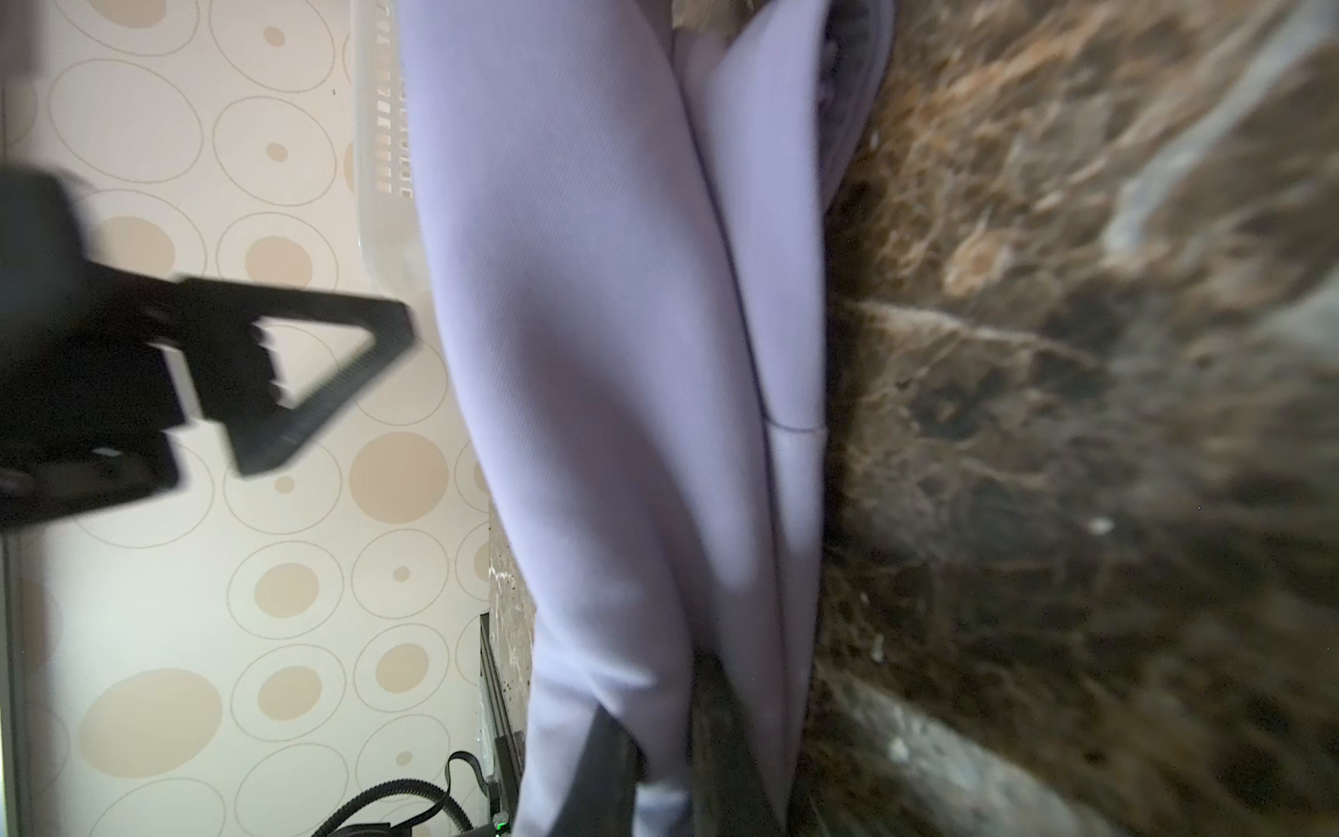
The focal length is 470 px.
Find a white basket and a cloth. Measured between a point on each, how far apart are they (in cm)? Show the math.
White basket: at (383, 184), depth ≈ 33.5 cm
Cloth: at (630, 309), depth ≈ 7.1 cm
Difference across the image ≈ 24.1 cm
Depth difference = 33.5 - 7.1 = 26.4 cm
Total distance = sqrt(difference across the image^2 + depth difference^2) = sqrt(24.1^2 + 26.4^2) = 35.7 cm
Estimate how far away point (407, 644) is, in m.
0.588
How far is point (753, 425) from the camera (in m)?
0.076
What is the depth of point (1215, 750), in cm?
4.4
